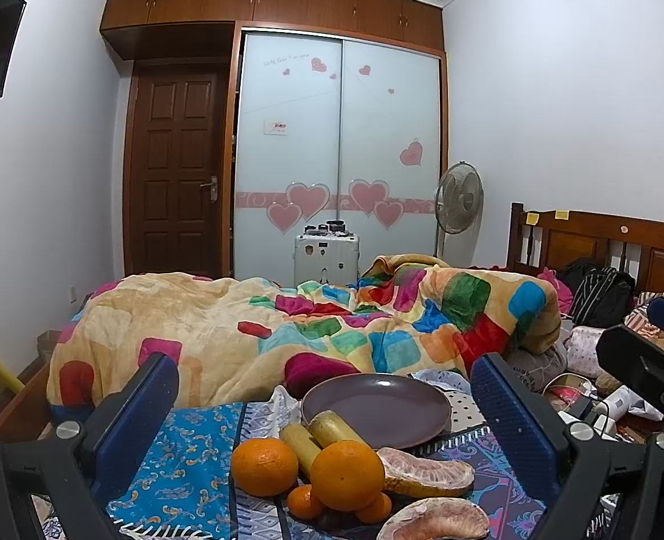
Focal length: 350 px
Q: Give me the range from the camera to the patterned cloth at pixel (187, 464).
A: The depth is 12 in.
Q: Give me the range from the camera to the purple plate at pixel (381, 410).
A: The depth is 18 in.
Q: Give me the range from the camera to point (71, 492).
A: The depth is 2 in.
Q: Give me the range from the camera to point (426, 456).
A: The depth is 14 in.
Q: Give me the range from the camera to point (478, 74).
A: The depth is 76 in.
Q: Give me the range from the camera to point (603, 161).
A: The depth is 45 in.
